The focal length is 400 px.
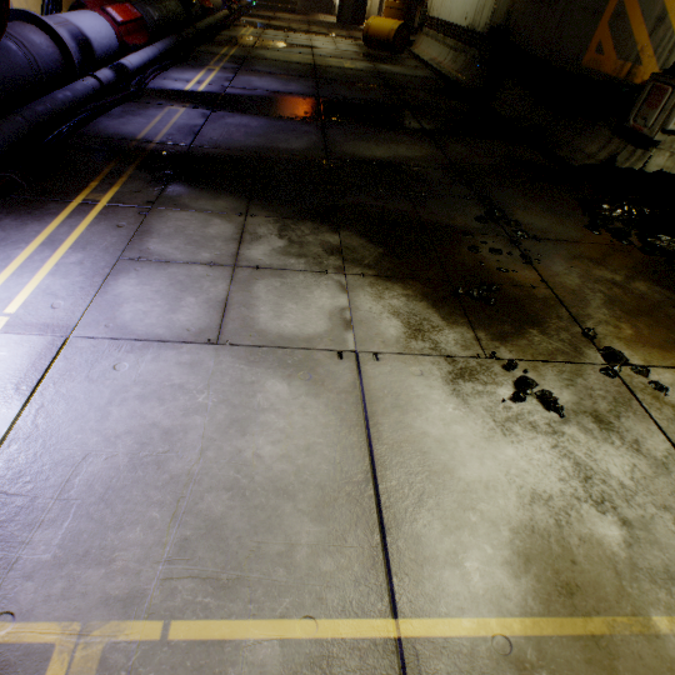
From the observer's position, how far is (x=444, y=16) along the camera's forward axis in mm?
10984

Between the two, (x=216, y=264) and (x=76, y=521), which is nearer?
(x=76, y=521)

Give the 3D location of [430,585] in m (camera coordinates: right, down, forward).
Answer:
(0.31, 0.85, 1.43)

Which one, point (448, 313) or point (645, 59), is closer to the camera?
point (448, 313)

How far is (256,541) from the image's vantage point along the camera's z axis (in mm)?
1442

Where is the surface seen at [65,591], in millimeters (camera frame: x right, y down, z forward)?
(-856, 795, 1248)

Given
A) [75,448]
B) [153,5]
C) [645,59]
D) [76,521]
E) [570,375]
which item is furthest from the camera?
[153,5]

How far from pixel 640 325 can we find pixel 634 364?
0.47 meters

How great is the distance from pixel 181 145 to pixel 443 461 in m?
4.10

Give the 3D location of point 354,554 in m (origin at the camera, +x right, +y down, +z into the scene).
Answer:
(0.05, 0.77, 1.47)

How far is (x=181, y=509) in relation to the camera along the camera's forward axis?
4.85ft

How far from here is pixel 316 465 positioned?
1688mm

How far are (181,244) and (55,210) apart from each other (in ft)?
3.48

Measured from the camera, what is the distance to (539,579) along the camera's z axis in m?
1.51

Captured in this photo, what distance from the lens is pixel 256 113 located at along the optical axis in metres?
5.37

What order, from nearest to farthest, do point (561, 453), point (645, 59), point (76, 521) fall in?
1. point (76, 521)
2. point (561, 453)
3. point (645, 59)

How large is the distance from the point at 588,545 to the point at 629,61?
235 inches

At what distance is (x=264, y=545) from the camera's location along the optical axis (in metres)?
1.44

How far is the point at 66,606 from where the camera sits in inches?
48.1

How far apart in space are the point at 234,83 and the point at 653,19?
5.76 m

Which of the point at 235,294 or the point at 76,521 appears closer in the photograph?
the point at 76,521

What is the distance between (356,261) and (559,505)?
1861mm

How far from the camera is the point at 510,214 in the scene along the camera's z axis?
388 centimetres
